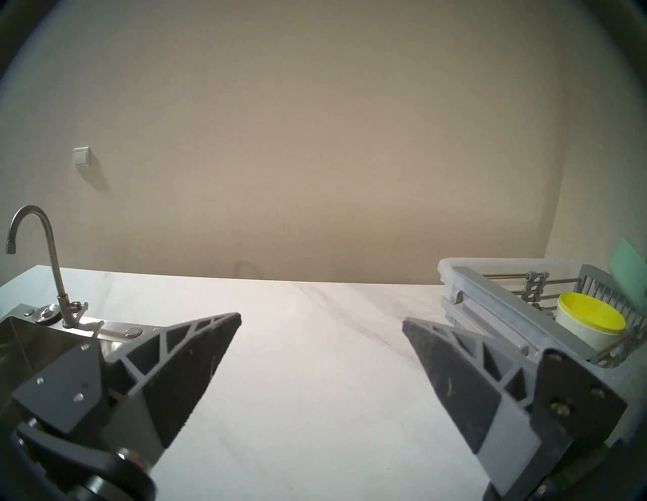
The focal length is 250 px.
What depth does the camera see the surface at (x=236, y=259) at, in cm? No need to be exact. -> 103 cm
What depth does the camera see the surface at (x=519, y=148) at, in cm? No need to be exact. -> 98 cm
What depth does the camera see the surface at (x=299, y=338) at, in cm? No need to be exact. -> 53 cm
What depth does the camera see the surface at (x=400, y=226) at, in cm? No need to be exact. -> 104 cm
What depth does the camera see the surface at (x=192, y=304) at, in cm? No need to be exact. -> 62 cm
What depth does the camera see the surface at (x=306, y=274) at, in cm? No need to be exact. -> 108 cm
